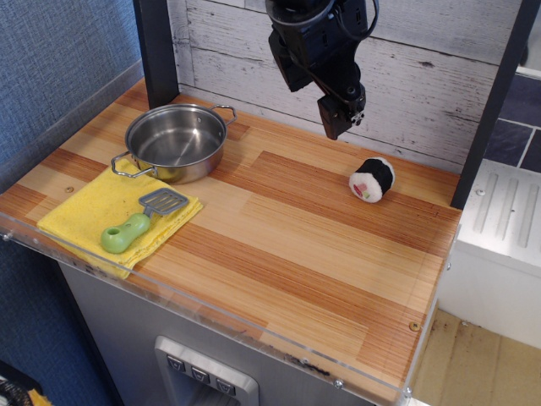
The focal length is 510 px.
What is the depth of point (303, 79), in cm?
39.7
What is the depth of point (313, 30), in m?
0.299
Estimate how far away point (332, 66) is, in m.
0.323
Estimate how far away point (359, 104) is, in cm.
33.9
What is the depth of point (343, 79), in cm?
31.7
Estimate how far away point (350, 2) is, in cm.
29.7
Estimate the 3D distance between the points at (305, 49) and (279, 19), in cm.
2.8
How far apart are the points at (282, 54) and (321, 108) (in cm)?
5.5
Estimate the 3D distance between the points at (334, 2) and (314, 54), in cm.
3.5
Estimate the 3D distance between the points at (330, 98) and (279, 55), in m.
0.058
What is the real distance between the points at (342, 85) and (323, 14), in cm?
4.7
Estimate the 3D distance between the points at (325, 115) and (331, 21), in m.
0.061
